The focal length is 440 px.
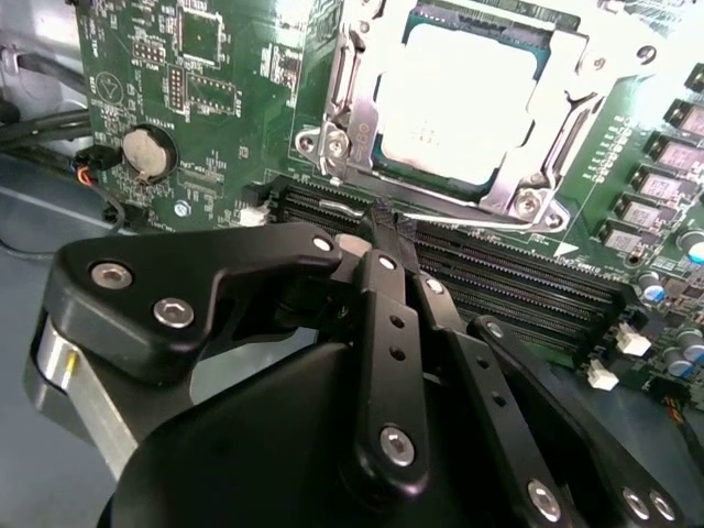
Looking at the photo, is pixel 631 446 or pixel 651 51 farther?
pixel 631 446

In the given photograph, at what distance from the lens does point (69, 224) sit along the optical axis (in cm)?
19.9

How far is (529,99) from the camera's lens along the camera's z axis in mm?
132

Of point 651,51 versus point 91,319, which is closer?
point 91,319

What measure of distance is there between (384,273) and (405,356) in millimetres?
33

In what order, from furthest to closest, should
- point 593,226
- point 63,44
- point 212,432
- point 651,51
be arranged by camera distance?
point 63,44, point 593,226, point 651,51, point 212,432

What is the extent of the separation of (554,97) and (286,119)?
9.1cm

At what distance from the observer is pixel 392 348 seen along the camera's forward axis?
0.277 feet

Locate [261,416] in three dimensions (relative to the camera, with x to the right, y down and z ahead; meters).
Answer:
(-0.014, 0.024, 0.067)

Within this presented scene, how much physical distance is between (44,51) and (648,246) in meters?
0.257

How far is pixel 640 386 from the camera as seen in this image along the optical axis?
7.24 inches

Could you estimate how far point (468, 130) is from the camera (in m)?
0.140

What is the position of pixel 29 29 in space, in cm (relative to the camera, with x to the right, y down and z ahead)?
(-13.7, -10.0, 18.5)

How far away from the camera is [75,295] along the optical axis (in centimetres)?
6.6

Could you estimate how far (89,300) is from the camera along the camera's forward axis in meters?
0.066

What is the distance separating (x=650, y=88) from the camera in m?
0.127

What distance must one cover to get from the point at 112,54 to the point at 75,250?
0.129 metres

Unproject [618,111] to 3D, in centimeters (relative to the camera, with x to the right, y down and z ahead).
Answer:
(8.2, -4.6, 13.2)

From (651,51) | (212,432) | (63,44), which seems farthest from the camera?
(63,44)

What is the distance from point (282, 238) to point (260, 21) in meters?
0.086

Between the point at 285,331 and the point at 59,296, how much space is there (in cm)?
5.7

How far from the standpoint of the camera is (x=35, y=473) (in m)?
0.116

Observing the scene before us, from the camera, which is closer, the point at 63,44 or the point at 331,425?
the point at 331,425
